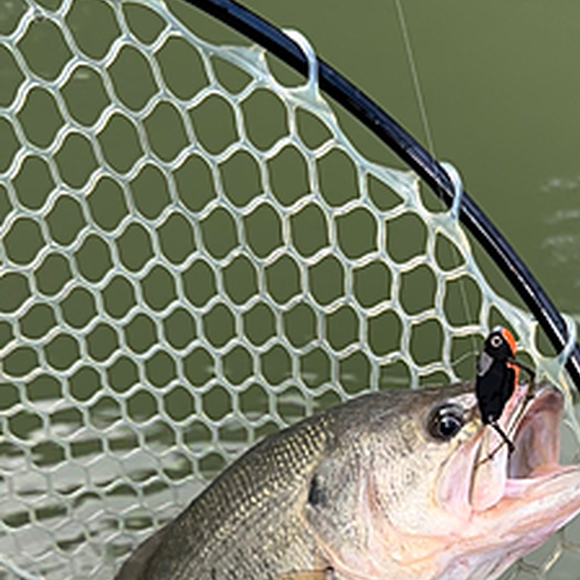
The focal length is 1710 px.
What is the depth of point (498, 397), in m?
0.756
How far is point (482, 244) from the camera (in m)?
0.805
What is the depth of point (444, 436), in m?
0.798
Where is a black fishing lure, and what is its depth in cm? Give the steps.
Location: (498, 376)
Edges: (501, 327), (503, 441)
Span in the image = √((503 - 501)² + (441 - 327)²) = 114 px
Actual span ≈ 5.0 cm
Distance = focal length × actual span / span in the image = 1710 × 5.0 / 114 = 75.0 cm
